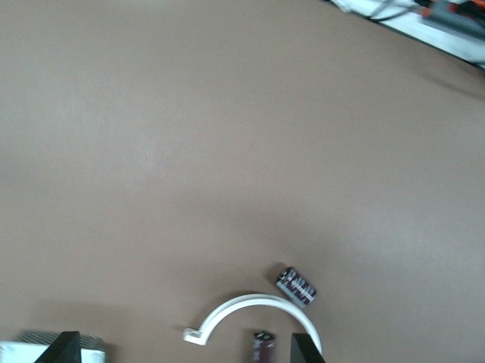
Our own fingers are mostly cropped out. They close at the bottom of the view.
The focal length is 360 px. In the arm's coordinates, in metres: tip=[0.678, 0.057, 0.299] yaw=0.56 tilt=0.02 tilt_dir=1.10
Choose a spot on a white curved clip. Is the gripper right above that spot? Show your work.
White curved clip: at (193, 335)
Going straight down, the gripper lands at: (196, 247)
Error right in the image ≈ -0.006 m
Error up in the image ≈ -0.118 m
Image right, in the arm's axes = (cos(yaw), sin(yaw)) = (cos(0.56), sin(0.56)) = (0.847, 0.531)
Image up, in the arm's axes = (-sin(yaw), cos(yaw)) = (-0.531, 0.847)
Move = error right × image right + error up × image up = -0.006 × (0.847, 0.531) + (-0.118) × (-0.531, 0.847) = (0.058, -0.103) m
Goal = tip + move = (0.678, 0.057) + (0.058, -0.103) = (0.736, -0.046) m
Distance to move = √(0.058² + (-0.103)²) = 0.118 m
Lined up (within 0.02 m)? 0.118 ≥ 0.02, so no
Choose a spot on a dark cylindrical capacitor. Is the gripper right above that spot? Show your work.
Dark cylindrical capacitor: at (263, 343)
Going straight down, the gripper lands at: (196, 247)
Error right in the image ≈ 0.085 m
Error up in the image ≈ -0.124 m
Image right, in the arm's axes = (cos(yaw), sin(yaw)) = (cos(0.56), sin(0.56)) = (0.847, 0.531)
Image up, in the arm's axes = (-sin(yaw), cos(yaw)) = (-0.531, 0.847)
Move = error right × image right + error up × image up = 0.085 × (0.847, 0.531) + (-0.124) × (-0.531, 0.847) = (0.138, -0.060) m
Goal = tip + move = (0.678, 0.057) + (0.138, -0.060) = (0.816, -0.003) m
Distance to move = √(0.138² + (-0.060)²) = 0.150 m
Lined up (within 0.02 m)? 0.150 ≥ 0.02, so no
